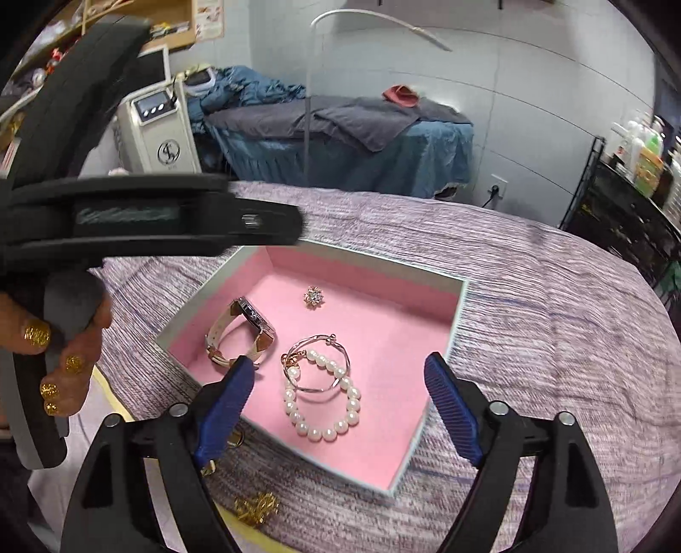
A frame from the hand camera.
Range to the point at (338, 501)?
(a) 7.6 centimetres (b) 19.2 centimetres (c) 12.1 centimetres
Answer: c
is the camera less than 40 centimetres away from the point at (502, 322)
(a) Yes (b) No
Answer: a
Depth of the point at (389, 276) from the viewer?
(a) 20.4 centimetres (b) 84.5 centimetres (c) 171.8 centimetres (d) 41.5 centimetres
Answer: a
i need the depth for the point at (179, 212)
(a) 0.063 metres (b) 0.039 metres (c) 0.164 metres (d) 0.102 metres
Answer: a
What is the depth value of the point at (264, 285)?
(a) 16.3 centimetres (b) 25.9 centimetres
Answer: b
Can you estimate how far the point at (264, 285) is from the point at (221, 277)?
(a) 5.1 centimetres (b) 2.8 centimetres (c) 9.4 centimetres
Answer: a
